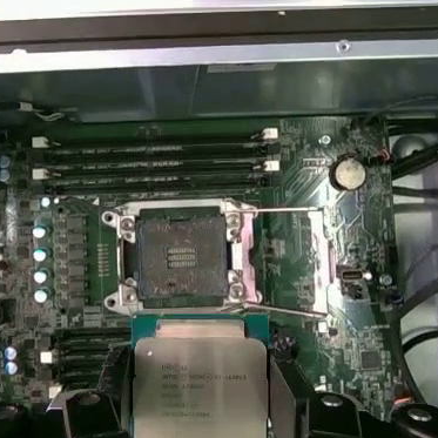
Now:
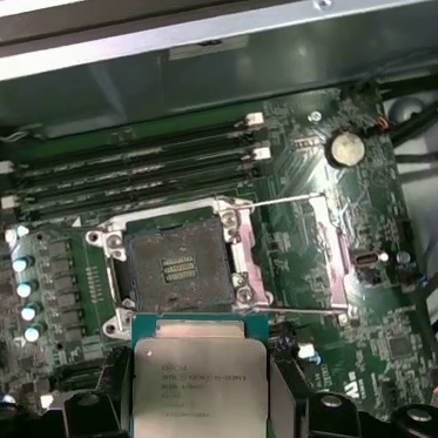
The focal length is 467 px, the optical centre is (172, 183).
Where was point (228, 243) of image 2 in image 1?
[229, 242]
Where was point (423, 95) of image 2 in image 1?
[426, 136]
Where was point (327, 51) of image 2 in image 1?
[343, 83]
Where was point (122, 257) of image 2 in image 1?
[132, 240]
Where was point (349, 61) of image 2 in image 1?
[362, 95]
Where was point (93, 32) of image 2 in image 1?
[150, 41]
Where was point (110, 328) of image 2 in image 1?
[111, 302]
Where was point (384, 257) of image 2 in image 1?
[368, 276]
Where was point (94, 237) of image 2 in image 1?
[109, 218]
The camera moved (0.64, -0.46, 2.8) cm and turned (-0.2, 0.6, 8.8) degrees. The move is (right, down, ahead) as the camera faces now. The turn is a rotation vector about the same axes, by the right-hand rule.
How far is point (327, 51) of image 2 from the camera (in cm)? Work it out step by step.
In image 1: (343, 83)
Lens distortion: small
With the camera's turn undone = (343, 83) rotated by (0.2, -0.6, -8.8) degrees = (320, 57)
Shift in x = 320 - 327 = -7 px, too small to triangulate
Depth by eye: about 20.9 cm
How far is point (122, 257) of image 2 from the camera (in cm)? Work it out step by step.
In image 1: (132, 240)
Lens distortion: small
With the camera's turn undone = (132, 240) rotated by (0.2, -0.6, -8.8) degrees = (136, 244)
Shift in x = 136 - 122 = 14 px
Pixels from centre = 136 - 172 = -36 px
Depth = (focal length * move right - pixels from centre * move ahead) / shift = (467 * 0.64 - (-36) * 2.8) / 14 = (298.88 - (-100.8)) / 14 = 399.68 / 14 = 28.5 cm
